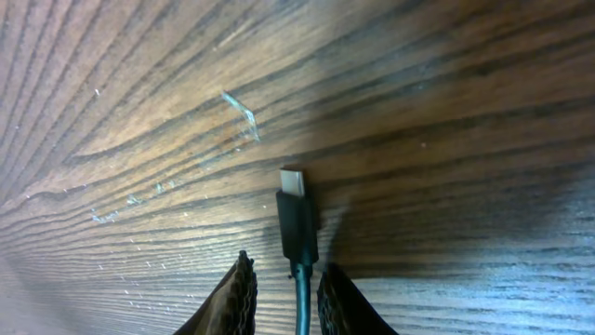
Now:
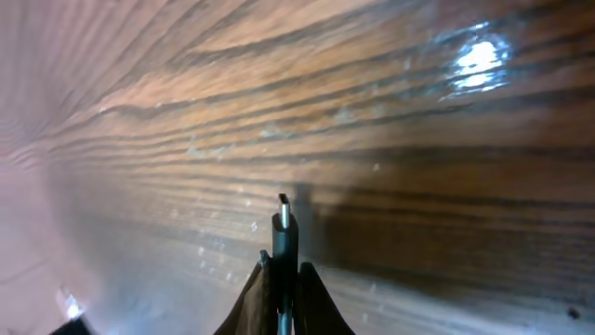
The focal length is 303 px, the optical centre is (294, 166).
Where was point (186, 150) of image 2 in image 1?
[92, 218]
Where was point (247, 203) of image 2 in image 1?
[138, 249]
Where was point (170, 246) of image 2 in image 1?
[106, 294]
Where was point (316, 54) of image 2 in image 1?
[135, 156]
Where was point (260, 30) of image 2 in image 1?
[105, 144]
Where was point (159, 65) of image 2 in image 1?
[58, 164]
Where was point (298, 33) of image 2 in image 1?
[123, 145]
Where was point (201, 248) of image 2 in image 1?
[125, 290]
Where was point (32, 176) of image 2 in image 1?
out of view
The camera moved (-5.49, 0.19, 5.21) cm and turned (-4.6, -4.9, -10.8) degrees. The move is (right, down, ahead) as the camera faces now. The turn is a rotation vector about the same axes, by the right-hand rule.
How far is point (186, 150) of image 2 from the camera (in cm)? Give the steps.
In image 1: (92, 218)
Lens distortion: small
Corrected for the turn = (92, 218) rotated by (4.6, 4.9, 10.8) degrees = (125, 157)
Parallax in x = 125 − 186 = -61 px
Pixels from centre = 125 − 294 = -169 px
Depth = (focal length × move right − pixels from centre × move ahead) ÷ parallax = (303 × (-5.49) − (-169) × 5.21) ÷ (-61) = (-1663.47 − (-880.49)) ÷ (-61) = -782.98 ÷ (-61) = 12.8 cm
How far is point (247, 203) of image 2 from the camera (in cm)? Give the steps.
In image 1: (138, 249)
Lens distortion: small
Corrected for the turn = (138, 249) rotated by (4.6, 4.9, 10.8) degrees = (162, 194)
Parallax in x = 162 − 247 = -85 px
Pixels from centre = 162 − 294 = -132 px
Depth = (focal length × move right − pixels from centre × move ahead) ÷ parallax = (303 × (-5.49) − (-132) × 5.21) ÷ (-85) = (-1663.47 − (-687.72)) ÷ (-85) = -975.75 ÷ (-85) = 11.5 cm
